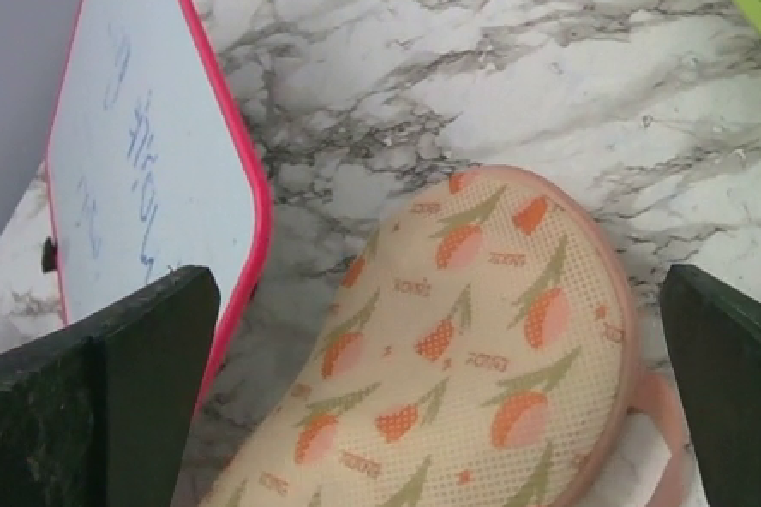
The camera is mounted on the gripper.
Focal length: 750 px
Q1. A tight bounding box around the pink edging at [192, 21] must grow to also include the pink strap at [657, 401]. Which side edge has to be pushed outward, the left or right one?
A1. Right.

Q2. Suppose a hand presses on the camera-view left side of the pink edging at [192, 21] and shoves it sideways; will the pink edging at [192, 21] go away from the gripper or toward the gripper?
A2. Toward the gripper.

